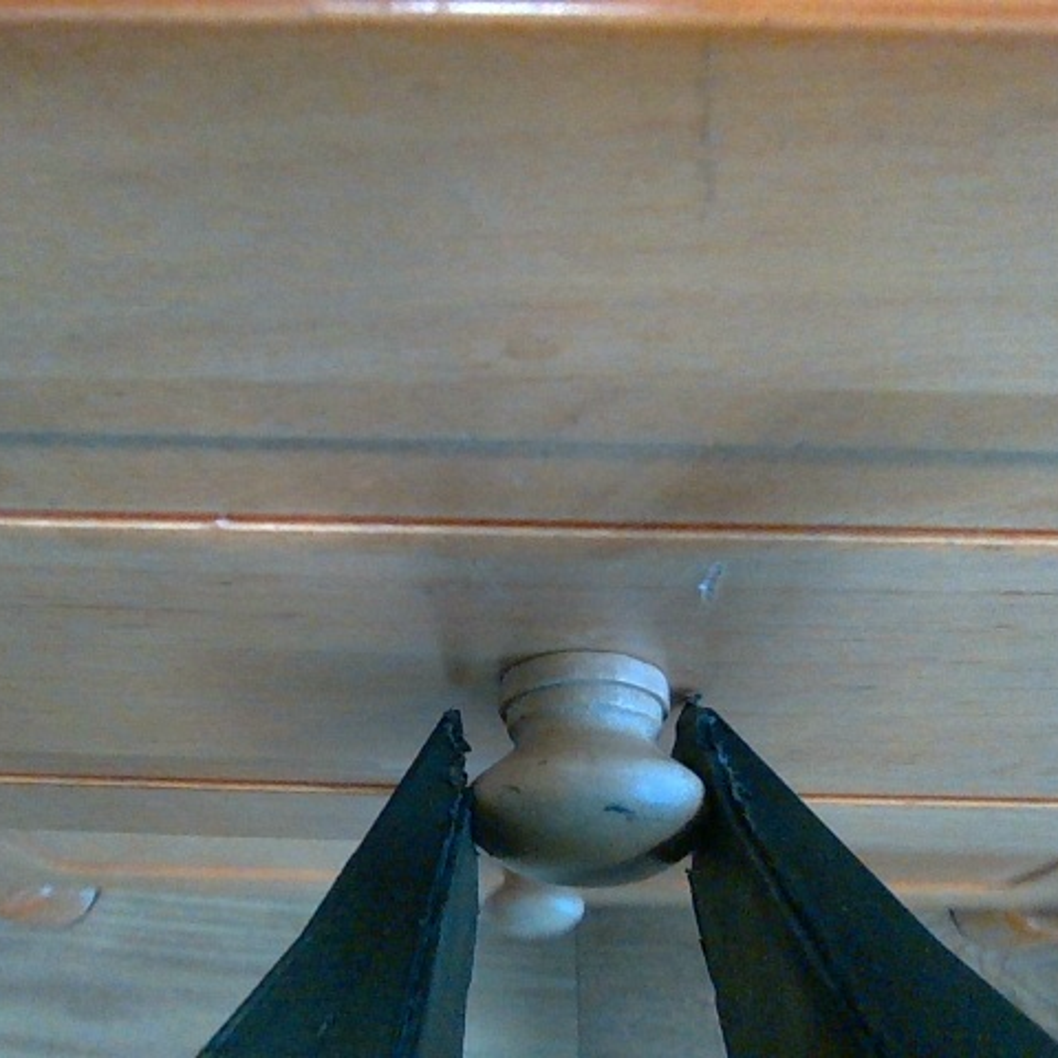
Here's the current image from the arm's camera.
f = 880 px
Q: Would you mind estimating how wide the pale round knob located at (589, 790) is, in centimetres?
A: 2
